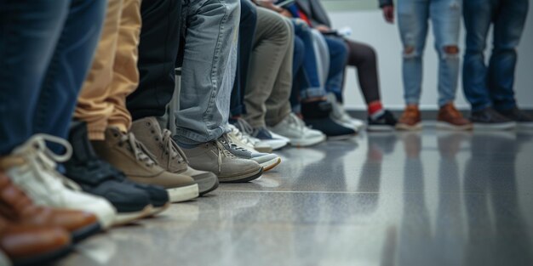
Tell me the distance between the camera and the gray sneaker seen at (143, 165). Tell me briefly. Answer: The depth is 2.25 m.
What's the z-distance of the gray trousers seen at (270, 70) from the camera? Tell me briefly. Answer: It's about 3.79 m away.
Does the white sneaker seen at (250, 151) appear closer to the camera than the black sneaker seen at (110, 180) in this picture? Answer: No
